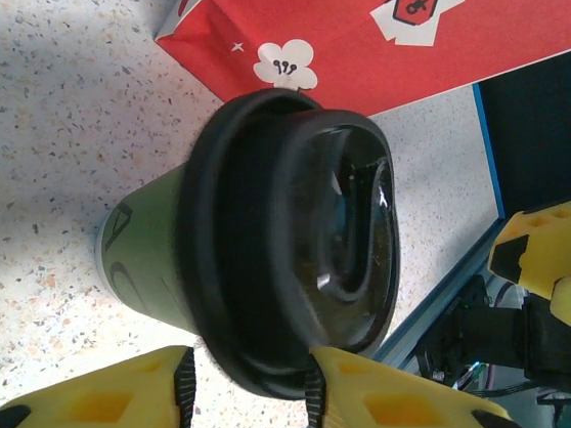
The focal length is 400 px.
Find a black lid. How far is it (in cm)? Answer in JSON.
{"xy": [258, 236], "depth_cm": 8.6}
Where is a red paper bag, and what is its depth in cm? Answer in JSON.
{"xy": [369, 43], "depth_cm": 18.8}
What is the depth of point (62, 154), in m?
0.188
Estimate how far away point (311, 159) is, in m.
0.097
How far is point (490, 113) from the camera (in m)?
0.648
